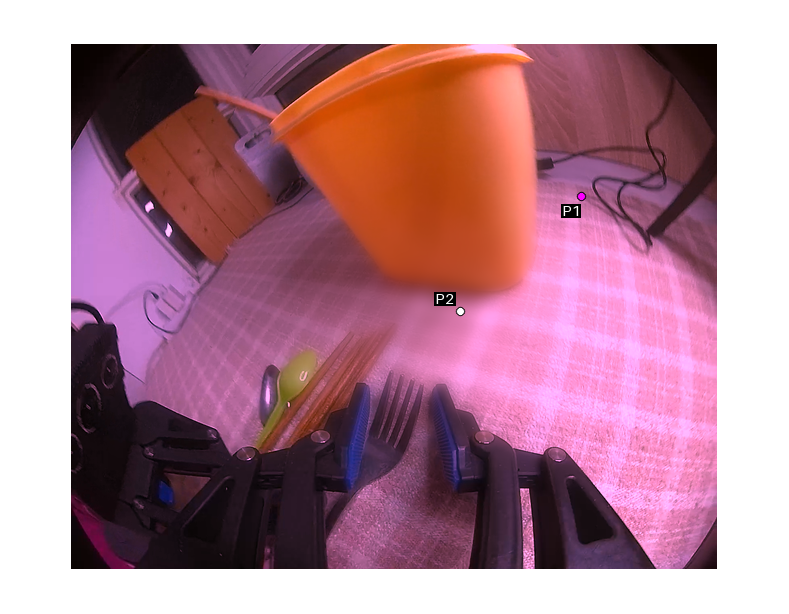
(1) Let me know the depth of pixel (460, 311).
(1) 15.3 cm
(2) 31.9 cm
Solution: 1
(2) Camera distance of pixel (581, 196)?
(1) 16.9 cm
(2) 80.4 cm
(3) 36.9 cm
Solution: 1
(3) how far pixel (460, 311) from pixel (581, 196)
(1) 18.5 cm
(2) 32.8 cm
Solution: 1
